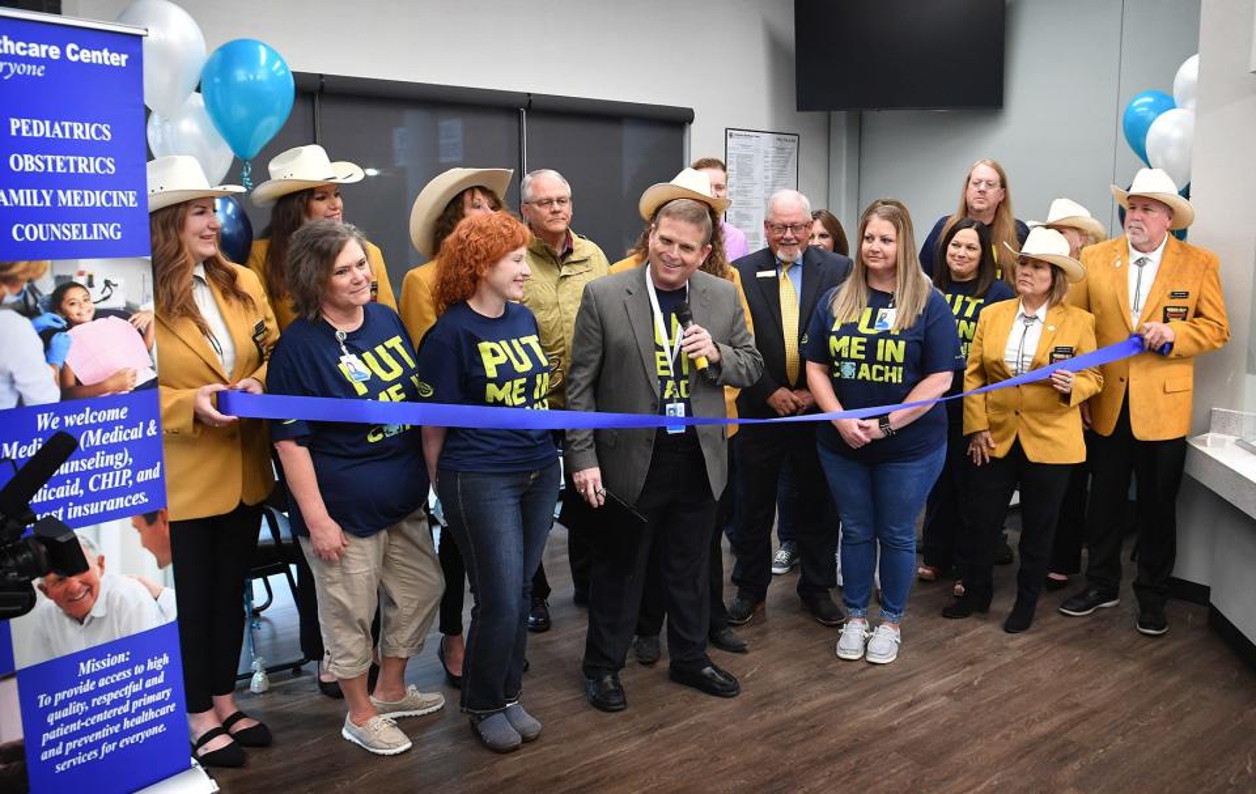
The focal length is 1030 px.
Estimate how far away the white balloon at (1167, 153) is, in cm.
474.2
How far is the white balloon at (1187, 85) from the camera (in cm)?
483.0
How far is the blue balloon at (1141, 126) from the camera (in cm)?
542.2
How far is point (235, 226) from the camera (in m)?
3.59
